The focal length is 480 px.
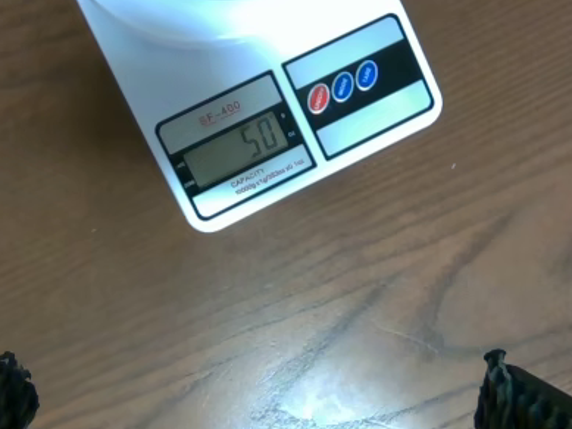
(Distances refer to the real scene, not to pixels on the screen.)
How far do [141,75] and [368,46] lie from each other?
11.9 cm

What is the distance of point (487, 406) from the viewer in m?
0.100

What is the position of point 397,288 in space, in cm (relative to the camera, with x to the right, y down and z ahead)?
(6.2, 4.1, 26.9)

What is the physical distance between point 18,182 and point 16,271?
0.048m

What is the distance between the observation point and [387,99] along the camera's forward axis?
0.258 meters

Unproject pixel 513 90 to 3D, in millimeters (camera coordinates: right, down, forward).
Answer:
(132, -72, 285)

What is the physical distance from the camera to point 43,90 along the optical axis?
255mm

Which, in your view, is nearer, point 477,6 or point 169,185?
point 169,185

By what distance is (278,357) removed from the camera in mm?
259

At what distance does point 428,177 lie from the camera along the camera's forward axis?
0.904 ft

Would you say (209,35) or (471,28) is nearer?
(209,35)

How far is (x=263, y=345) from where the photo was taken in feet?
0.849

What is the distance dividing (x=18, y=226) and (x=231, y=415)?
153 millimetres

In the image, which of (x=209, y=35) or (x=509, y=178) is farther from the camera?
(x=509, y=178)

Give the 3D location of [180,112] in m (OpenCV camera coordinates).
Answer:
(-0.054, -0.052, 0.241)

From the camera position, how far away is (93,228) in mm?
253

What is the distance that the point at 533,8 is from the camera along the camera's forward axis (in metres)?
0.290

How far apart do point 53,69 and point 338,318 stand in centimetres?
20.8

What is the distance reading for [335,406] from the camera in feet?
0.855

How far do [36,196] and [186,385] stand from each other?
131 mm

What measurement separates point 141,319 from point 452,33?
239 millimetres
